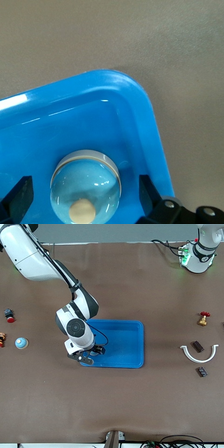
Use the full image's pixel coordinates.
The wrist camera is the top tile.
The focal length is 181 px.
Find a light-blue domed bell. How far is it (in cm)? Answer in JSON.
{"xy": [85, 180], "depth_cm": 13.8}
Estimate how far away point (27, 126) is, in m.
0.16
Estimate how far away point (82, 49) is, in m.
0.15
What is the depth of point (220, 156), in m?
0.17
